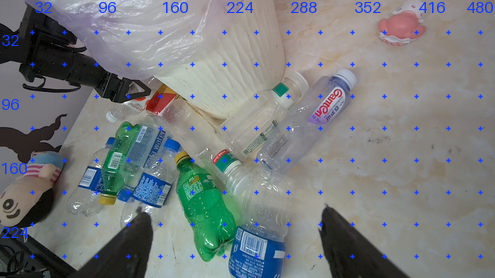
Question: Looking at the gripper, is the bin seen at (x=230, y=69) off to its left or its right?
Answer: left

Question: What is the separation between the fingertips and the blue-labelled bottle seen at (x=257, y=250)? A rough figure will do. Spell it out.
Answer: seventeen centimetres

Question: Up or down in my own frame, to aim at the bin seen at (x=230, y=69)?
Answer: up

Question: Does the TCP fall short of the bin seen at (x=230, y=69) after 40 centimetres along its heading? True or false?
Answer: false

